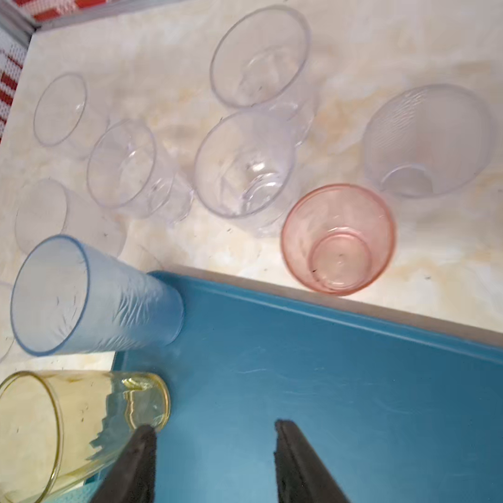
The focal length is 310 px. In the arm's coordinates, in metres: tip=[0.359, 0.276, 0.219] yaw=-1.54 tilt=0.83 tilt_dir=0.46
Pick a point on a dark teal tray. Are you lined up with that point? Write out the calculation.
Dark teal tray: at (451, 429)
Where the gripper would land if lowered vertically: (309, 398)
Offset right in the image ≈ 0.100 m
Offset up in the image ≈ -0.016 m
Image right, in the arm's axes = (cos(yaw), sin(yaw)) = (cos(-1.54), sin(-1.54)) = (0.031, -1.000)
Image up, in the arm's axes = (-sin(yaw), cos(yaw)) = (1.000, 0.031)
Move = offset right × image right + offset up × image up = 0.100 × (0.031, -1.000) + (-0.016) × (1.000, 0.031) = (-0.013, -0.100) m
Target = tip + move = (0.359, 0.276) + (-0.013, -0.100) = (0.346, 0.176) m
Distance to move = √((-0.013)² + (-0.100)²) = 0.101 m
Lined up (within 0.02 m)? 0.101 ≥ 0.02, so no
